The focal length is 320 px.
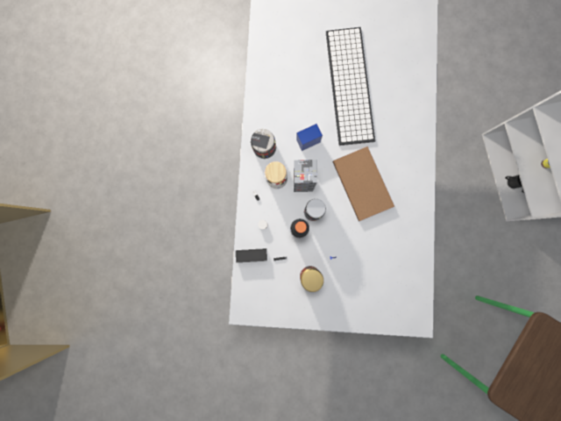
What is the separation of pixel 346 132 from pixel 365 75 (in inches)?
8.79

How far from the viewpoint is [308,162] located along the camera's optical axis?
971 mm

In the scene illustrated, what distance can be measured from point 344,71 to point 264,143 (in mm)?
409

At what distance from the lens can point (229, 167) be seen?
1930mm

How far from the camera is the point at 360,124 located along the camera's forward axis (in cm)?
115.2

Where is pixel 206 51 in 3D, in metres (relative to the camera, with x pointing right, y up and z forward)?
(-0.459, 0.986, 2.000)

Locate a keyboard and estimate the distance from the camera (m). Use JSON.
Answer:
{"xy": [350, 86], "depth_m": 1.163}

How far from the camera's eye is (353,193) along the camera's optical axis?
1122 mm

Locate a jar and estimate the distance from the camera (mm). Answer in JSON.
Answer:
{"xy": [263, 143], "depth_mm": 1075}

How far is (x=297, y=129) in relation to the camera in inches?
46.14

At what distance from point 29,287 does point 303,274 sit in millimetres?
1808

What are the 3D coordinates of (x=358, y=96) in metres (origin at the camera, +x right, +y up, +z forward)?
(0.282, 0.407, 1.158)

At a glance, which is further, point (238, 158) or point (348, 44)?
point (238, 158)

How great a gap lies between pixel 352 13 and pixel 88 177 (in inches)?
67.07

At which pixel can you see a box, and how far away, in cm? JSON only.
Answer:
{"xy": [308, 137], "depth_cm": 108.3}

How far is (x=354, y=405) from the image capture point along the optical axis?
70.36 inches

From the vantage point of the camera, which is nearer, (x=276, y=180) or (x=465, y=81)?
(x=276, y=180)

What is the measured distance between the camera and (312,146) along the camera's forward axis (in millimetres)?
1159

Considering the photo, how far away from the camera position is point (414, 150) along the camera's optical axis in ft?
3.778

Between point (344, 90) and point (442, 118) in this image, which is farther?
point (442, 118)
